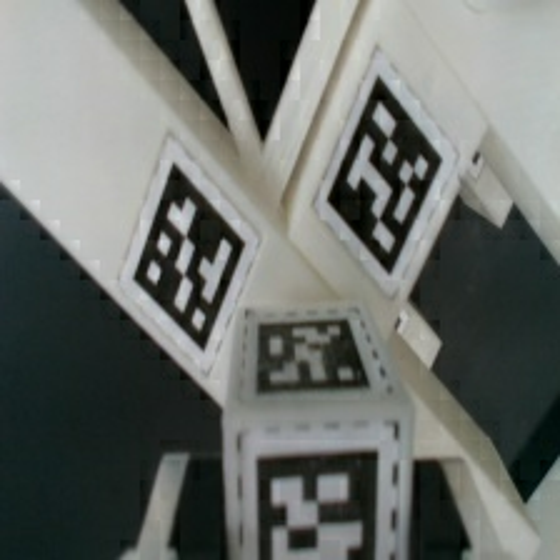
Can you tell how far point x=331, y=456 is from the camera (cm)?
Answer:
6.3 cm
please estimate depth for point x=303, y=211
Give it in cm.
Answer:
9.3 cm
Distance of point x=398, y=158 from the lens (cm)?
Answer:
9.2 cm
In this image, which is closer: point x=516, y=48 or point x=513, y=528?
Answer:
Point x=516, y=48
Say the depth of point x=263, y=268. Give it in cm.
Answer:
9.4 cm
Report the point-to-point distance between point x=513, y=528 and point x=516, y=48. Give it in cm.
Answer:
7.2 cm
